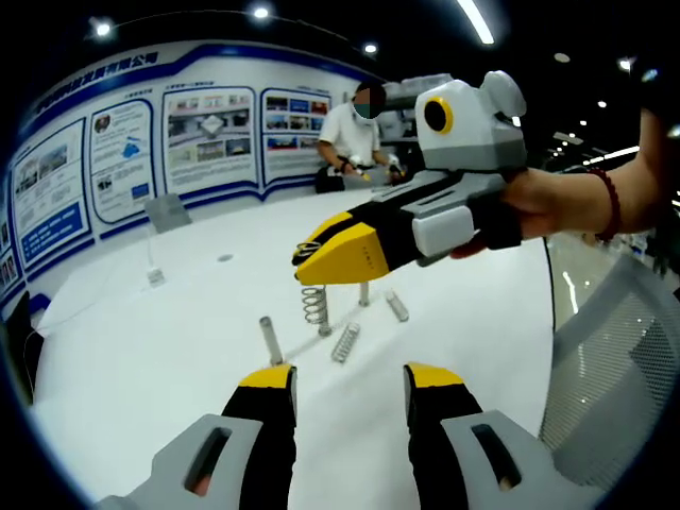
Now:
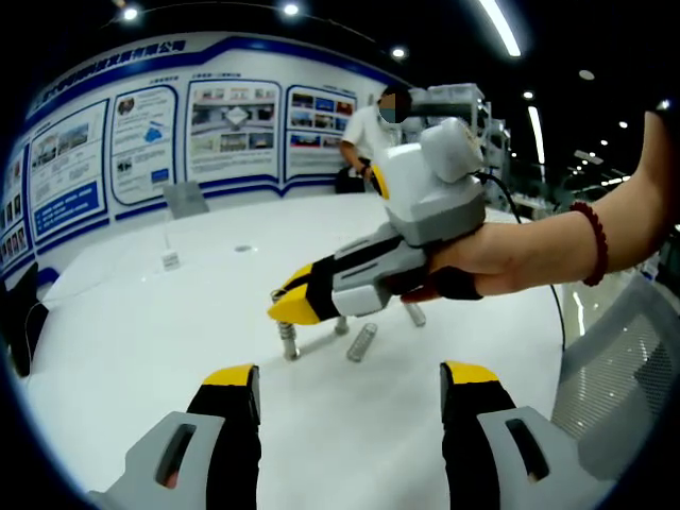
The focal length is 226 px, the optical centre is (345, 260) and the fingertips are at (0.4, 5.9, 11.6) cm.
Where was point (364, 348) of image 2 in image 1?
[348, 348]
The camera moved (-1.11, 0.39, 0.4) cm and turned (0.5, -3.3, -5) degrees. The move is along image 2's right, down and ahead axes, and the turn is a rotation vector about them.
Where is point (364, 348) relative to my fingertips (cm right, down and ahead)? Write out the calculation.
Same point in image 1: (348, 348)
Lens distortion: too large to triangulate
Depth by eye ~ 22.4 cm
Right of the camera ~ 2.0 cm
Down from the camera ~ 9.3 cm
Offset = (right, down, depth) - fingertips = (2.0, 9.3, 22.4) - (0.4, 5.9, 11.6) = (1.6, 3.4, 10.8) cm
Between the fingers? no
